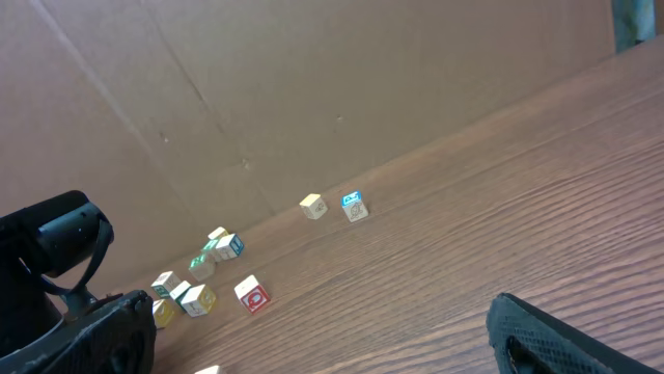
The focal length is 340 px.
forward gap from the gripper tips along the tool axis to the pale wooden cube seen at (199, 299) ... 28.6 cm
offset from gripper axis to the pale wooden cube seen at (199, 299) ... 18.3 cm left, then 26.8 cm down
